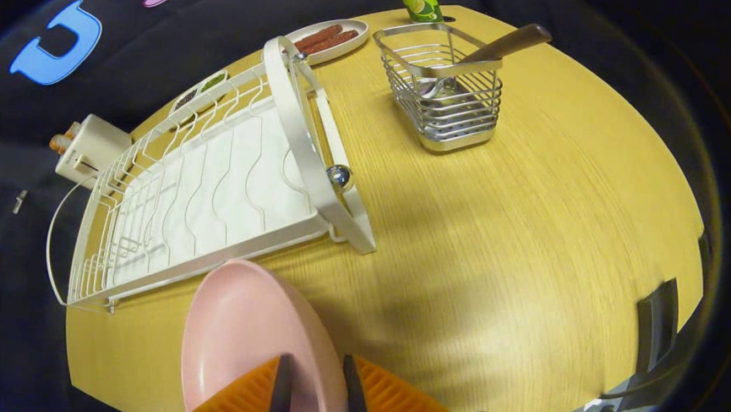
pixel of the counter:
(490, 271)
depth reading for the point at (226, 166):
28.4 centimeters
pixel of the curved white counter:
no curved white counter in this image
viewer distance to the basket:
22.3 centimeters
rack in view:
yes
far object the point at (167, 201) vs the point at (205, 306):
the point at (167, 201)
